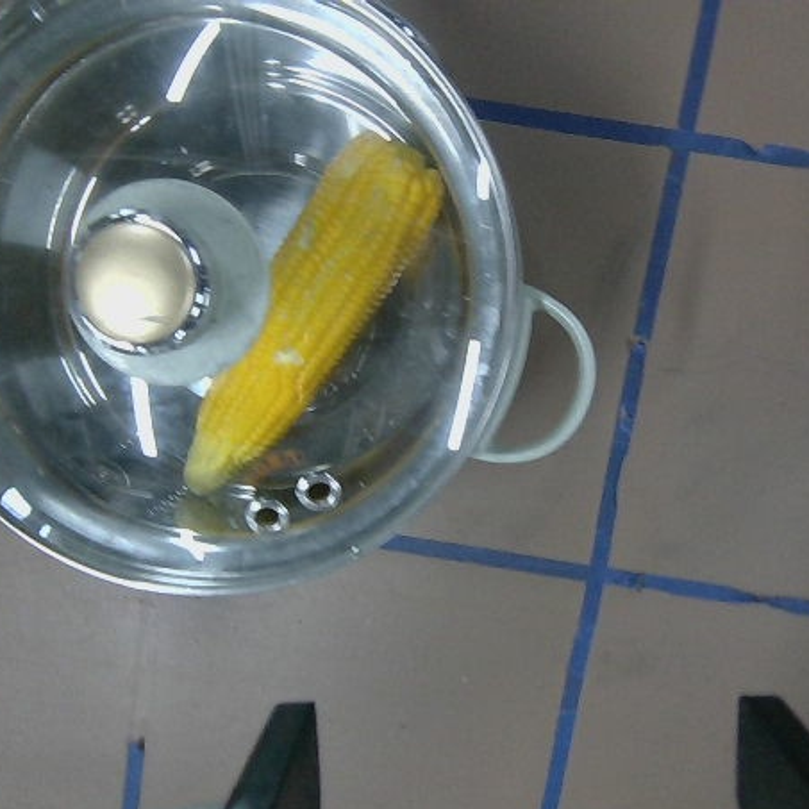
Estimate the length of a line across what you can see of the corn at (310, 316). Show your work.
Actual span ~ 17.4 cm
Endpoints: (206, 493), (410, 149)
Apparent span = sqrt((410 - 206)**2 + (493 - 149)**2) = 400 px
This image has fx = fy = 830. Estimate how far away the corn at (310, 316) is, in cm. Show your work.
Distance = focal length * actual span / apparent span = 830 * 17.4 / 400 = 36.1 cm
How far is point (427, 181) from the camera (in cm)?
34.9
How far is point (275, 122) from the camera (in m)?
0.393
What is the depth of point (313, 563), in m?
0.331
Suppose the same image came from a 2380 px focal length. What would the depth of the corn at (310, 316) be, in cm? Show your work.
Distance = focal length * actual span / apparent span = 2380 * 17.4 / 400 = 103.5 cm
